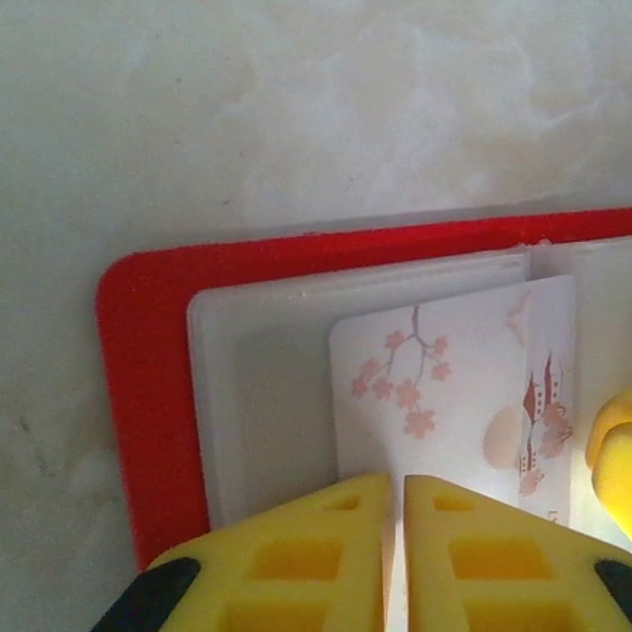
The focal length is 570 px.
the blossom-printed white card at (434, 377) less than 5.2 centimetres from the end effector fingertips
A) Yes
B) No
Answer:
A
